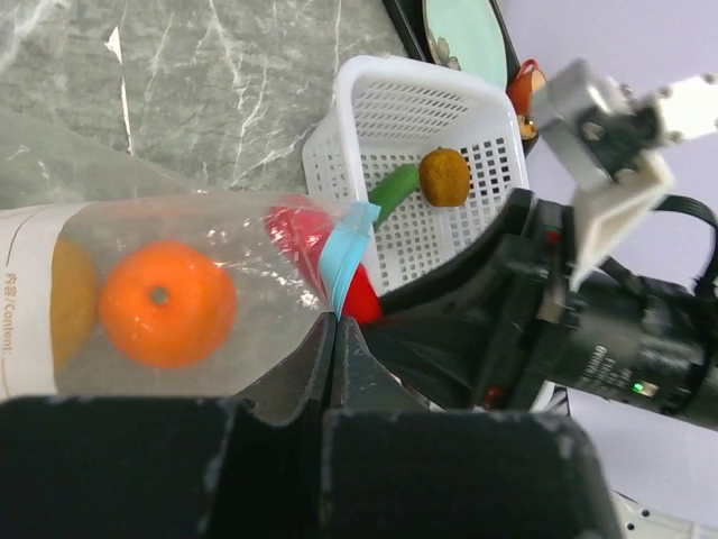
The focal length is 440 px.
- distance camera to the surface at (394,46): 511 millimeters.
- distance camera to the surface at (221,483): 35 millimeters.
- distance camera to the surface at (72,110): 285 millimeters.
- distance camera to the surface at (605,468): 728 millimeters.
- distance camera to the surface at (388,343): 229 millimeters.
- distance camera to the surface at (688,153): 591 millimeters.
